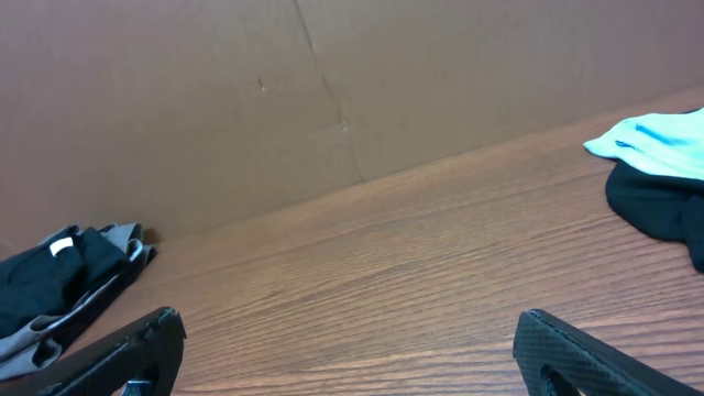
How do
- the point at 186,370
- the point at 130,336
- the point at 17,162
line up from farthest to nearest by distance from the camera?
the point at 17,162 → the point at 186,370 → the point at 130,336

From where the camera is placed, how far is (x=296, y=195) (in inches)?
26.54

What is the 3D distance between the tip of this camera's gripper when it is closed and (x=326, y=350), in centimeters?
26.6

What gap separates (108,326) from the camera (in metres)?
0.530

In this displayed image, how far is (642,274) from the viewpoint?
0.929ft

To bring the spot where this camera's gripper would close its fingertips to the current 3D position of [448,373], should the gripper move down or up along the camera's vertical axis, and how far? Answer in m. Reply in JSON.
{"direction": "down", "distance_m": 0.100}

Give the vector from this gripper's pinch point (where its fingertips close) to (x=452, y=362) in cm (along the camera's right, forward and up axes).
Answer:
(8.2, 18.3, -9.5)

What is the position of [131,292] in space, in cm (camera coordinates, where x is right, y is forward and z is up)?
(-37.0, 60.2, -16.3)

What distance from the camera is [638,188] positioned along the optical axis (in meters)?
0.356

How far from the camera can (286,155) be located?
0.635m

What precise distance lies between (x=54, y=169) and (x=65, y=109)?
14.1 centimetres

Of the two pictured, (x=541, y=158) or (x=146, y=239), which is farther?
(x=146, y=239)

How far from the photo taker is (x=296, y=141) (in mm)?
620

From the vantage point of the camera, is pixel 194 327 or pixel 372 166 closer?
pixel 194 327

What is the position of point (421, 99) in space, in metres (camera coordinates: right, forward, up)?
(0.116, 0.568, 0.154)

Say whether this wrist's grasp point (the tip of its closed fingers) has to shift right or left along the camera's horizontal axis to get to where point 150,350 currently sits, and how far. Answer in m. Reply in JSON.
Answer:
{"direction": "left", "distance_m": 0.045}

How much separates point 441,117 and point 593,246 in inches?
12.47

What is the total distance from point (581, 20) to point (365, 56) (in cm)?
30.5

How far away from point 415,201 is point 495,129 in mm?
195

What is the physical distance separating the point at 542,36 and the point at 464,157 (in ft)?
0.666

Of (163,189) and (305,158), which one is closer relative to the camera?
(305,158)

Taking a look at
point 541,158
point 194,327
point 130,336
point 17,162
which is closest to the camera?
point 130,336

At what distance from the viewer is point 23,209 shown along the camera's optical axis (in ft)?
2.443

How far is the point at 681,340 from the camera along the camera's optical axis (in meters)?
0.232

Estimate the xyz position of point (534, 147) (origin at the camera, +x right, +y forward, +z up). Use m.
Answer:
(0.275, 0.527, 0.072)

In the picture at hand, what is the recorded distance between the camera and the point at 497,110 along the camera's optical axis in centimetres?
56.5

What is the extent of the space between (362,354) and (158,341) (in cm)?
26.2
